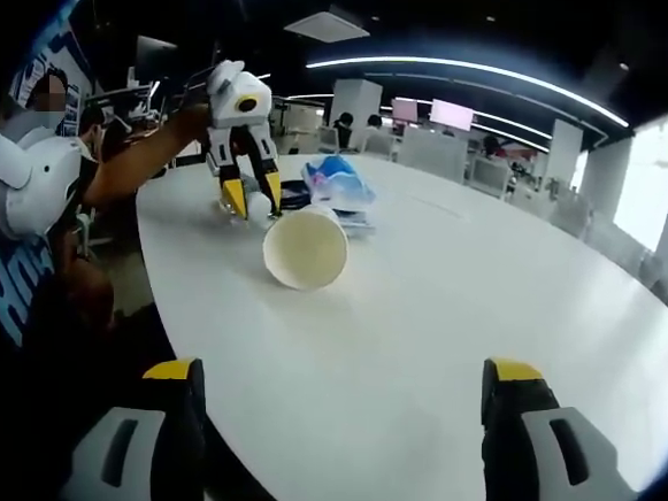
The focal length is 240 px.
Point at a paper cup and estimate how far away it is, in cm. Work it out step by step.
Position in the image: (305, 245)
Edge pixels: (266, 267), (345, 234)
Span in pixels = sqrt((345 - 266)^2 + (267 - 234)^2) = 86 px
Physical span ≈ 7.6 cm
Distance from the camera = focal length * physical span / span in pixels = 240 * 7.6 / 86 = 21.2 cm
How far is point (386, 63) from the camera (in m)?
3.77
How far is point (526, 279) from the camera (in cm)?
30.2
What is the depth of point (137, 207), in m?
0.36
